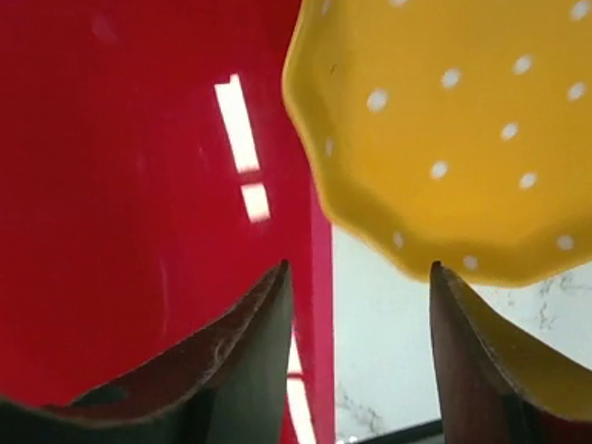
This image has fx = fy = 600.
Query: For the log: distance between the surface at column 413, row 48 and the orange-yellow plate at column 555, row 45 (meters)?
Result: Roughly 0.057 meters.
Query: What distance is the orange-yellow plate at column 555, row 45 from the camera at (meters)?
Result: It's about 0.206 meters away.
Query: which one is more distant the surface at column 146, row 77 or the surface at column 45, row 311
Result: The surface at column 45, row 311, by depth.
Query: What distance separates the surface at column 278, row 351 from the camera (meters)?
Result: It's about 0.124 meters away.
Query: What's the distance to the surface at column 413, row 48 from the camera position (meters)?
Result: About 0.195 meters from the camera.
Query: At what distance from the camera does the surface at column 195, row 375 appear (meters)?
Result: The surface at column 195, row 375 sits about 0.087 meters away.
Query: How far off is the surface at column 437, row 187 from whoever took this picture (meters)?
Result: I'd say 0.227 meters.
Query: Can you estimate how far the surface at column 437, row 187 is from the surface at column 45, row 311 (meters)?
Result: I'd say 0.154 meters.
